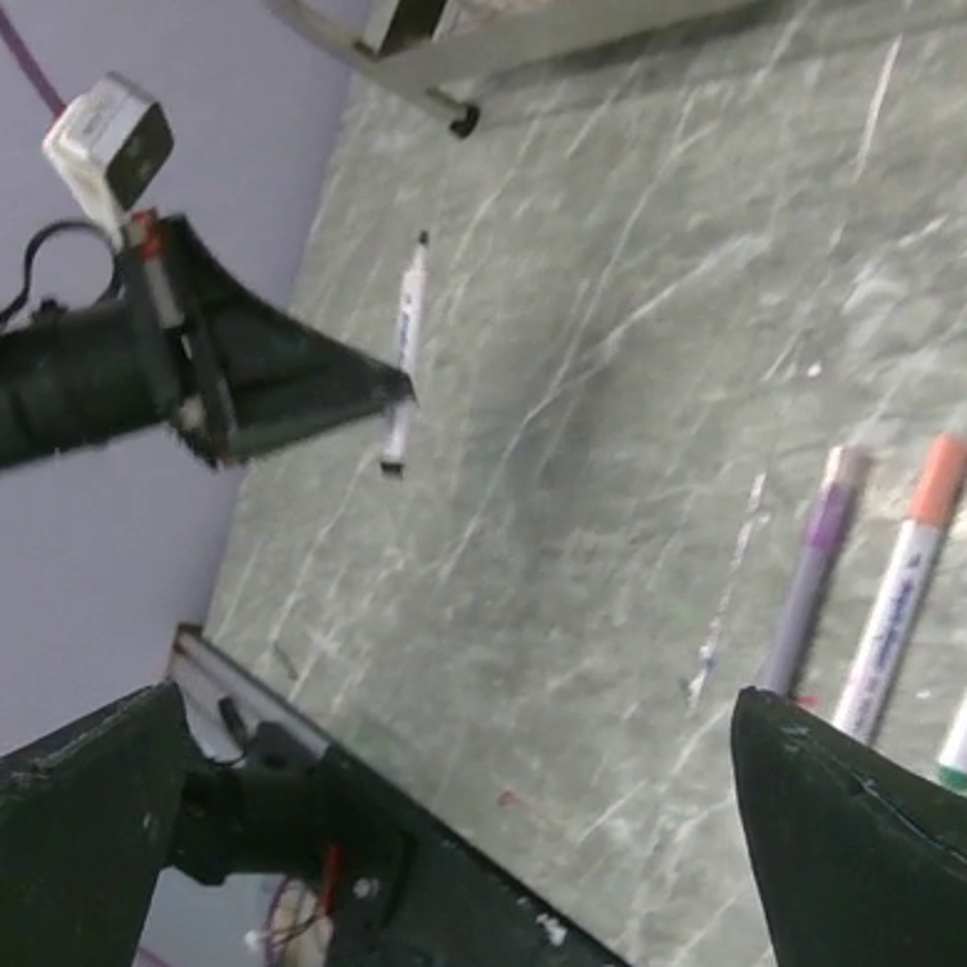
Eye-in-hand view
Question: Is the pen located at (x=913, y=553) beyond where the jaws end up after a 80 mm advance along their pointing direction?
Answer: Yes

Question: In which direction and by how much should the end effector translate sideways to align with the pen located at (x=913, y=553)?
Answer: Right 150 mm

